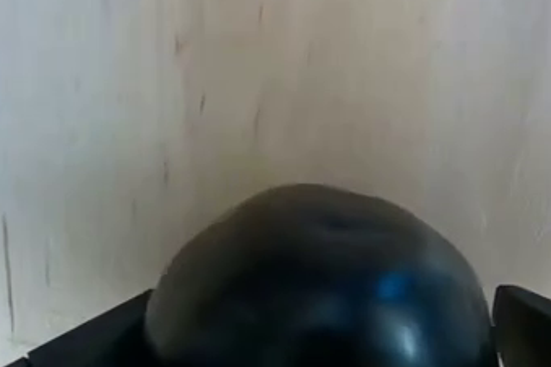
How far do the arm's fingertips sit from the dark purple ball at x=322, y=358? The dark purple ball at x=322, y=358 is 0.040 metres away.
